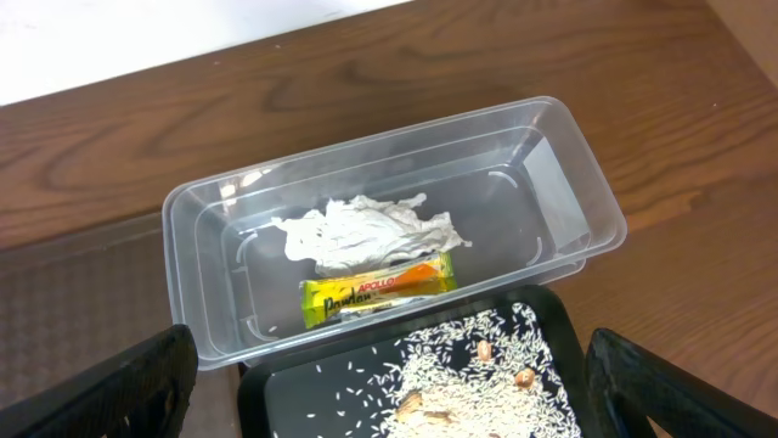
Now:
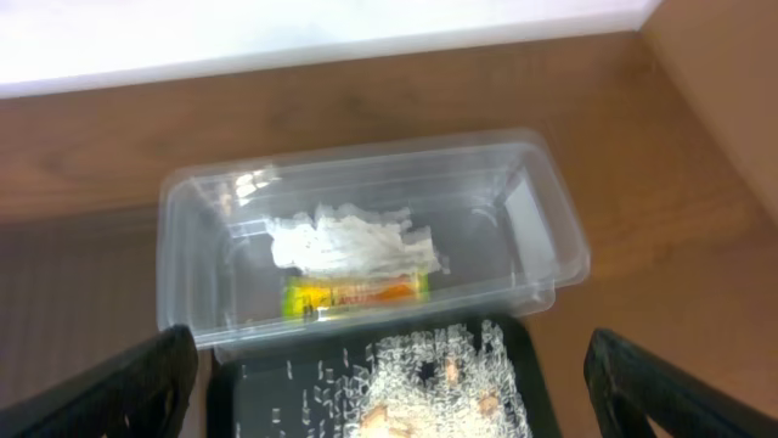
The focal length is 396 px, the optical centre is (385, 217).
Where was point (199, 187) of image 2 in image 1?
[195, 193]
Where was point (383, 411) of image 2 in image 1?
[417, 395]
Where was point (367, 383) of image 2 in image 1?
[398, 368]
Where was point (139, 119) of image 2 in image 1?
[123, 117]
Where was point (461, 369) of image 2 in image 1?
[493, 343]
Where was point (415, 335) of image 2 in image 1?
[441, 313]
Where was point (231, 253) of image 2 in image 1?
[240, 249]
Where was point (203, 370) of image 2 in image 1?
[231, 373]
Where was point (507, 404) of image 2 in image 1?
[544, 373]
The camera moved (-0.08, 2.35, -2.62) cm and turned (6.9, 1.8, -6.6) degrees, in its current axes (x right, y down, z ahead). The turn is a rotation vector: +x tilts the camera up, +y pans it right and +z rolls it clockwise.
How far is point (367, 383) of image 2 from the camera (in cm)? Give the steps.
In image 1: (398, 368)
Lens distortion: small
With the camera's turn undone = (398, 368) rotated by (-6.9, -1.8, 6.6) degrees = (365, 425)
Parallax in y = 425 - 383 = 42 px
Pixels from centre = 425 - 217 = 208 px
Depth = (focal length * move down - pixels from centre * move ahead) / parallax = (396 * 2.35 - 208 * (-2.62)) / 42 = (930.6 - (-544.96)) / 42 = 1475.56 / 42 = 35.1 cm
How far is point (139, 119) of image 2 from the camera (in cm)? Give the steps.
In image 1: (123, 117)
Lens distortion: small
With the camera's turn undone = (123, 117) rotated by (-6.9, -1.8, 6.6) degrees = (123, 135)
Parallax in x = 123 - 139 = -16 px
Pixels from centre = 123 - 385 = -262 px
Depth = (focal length * move right - pixels from centre * move ahead) / parallax = (396 * (-0.08) - (-262) * (-2.62)) / (-16) = (-31.68 - 686.44) / (-16) = -718.12 / (-16) = 44.9 cm
